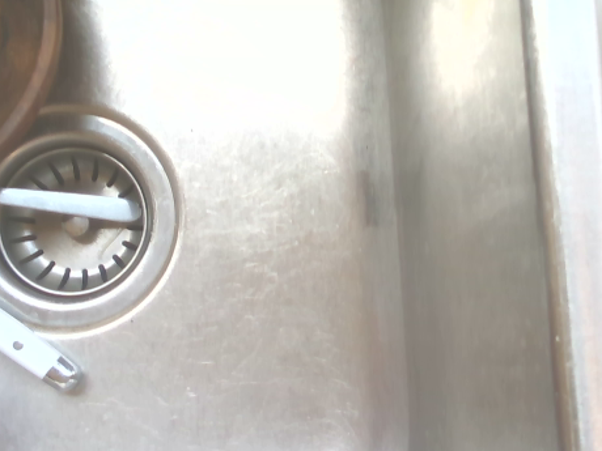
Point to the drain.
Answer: (58, 266)
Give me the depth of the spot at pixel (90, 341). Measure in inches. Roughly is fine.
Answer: 15 inches
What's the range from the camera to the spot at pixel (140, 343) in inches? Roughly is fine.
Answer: 15 inches
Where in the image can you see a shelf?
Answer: no shelf visible
